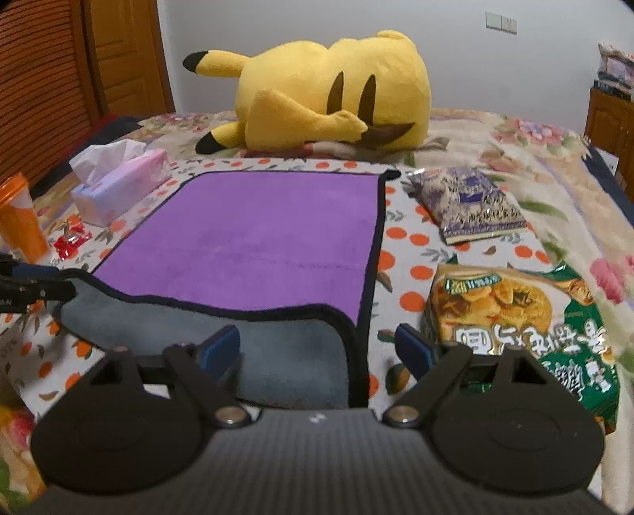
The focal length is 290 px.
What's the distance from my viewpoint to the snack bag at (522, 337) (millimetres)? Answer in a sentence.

The snack bag at (522, 337) is at a depth of 139 millimetres.

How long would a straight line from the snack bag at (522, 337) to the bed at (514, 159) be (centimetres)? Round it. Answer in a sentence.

The Euclidean distance from the snack bag at (522, 337) to the bed at (514, 159) measures 53 centimetres.

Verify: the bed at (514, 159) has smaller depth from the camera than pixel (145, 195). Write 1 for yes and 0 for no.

0

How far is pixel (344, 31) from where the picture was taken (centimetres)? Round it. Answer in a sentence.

From the viewpoint of this photo, pixel (344, 31) is 118 centimetres away.

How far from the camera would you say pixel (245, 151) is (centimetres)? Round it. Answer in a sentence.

From the viewpoint of this photo, pixel (245, 151) is 56 centimetres away.

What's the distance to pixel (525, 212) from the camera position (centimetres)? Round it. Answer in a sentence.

Along the camera's viewing axis, pixel (525, 212) is 33 centimetres out.

